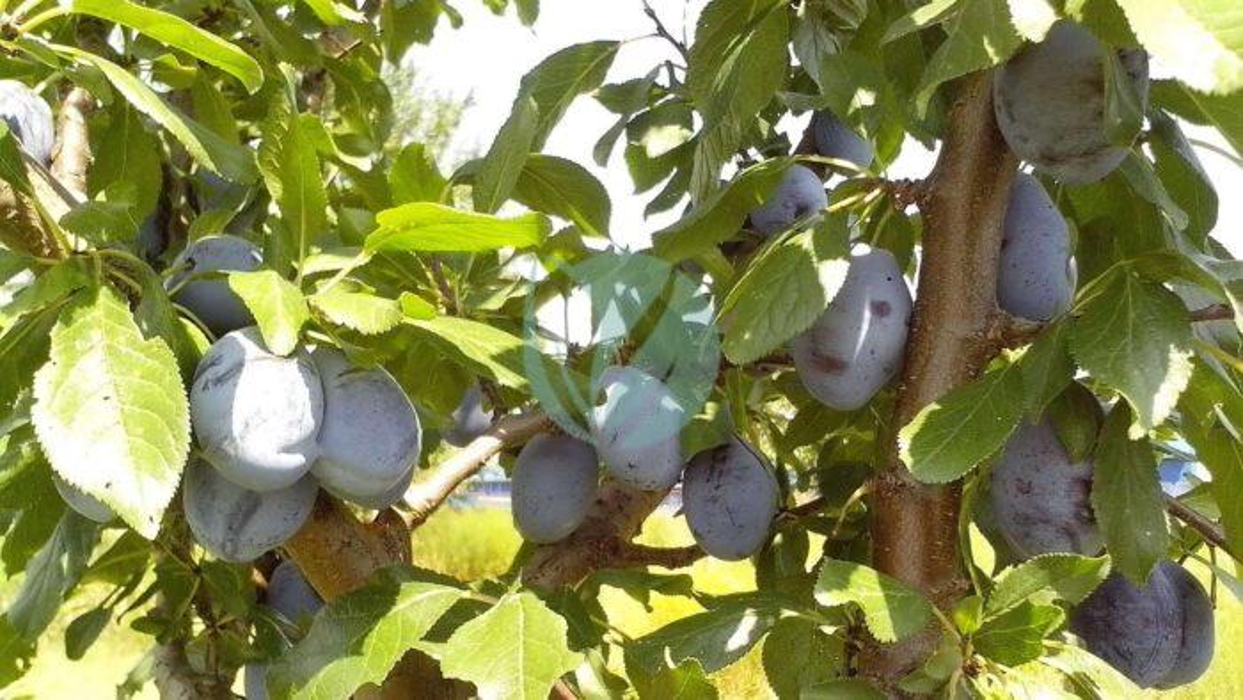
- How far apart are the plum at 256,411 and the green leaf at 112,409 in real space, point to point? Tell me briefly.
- About 0.041 meters apart.
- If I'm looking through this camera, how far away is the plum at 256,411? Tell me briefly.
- I'd estimate 0.498 meters.
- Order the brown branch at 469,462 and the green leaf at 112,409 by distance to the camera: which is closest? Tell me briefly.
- The green leaf is closer.
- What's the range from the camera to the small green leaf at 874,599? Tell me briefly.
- Somewhere near 0.522 meters.
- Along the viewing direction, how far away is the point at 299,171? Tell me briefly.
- The depth is 0.559 meters.
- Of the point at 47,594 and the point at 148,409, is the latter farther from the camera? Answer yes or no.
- no
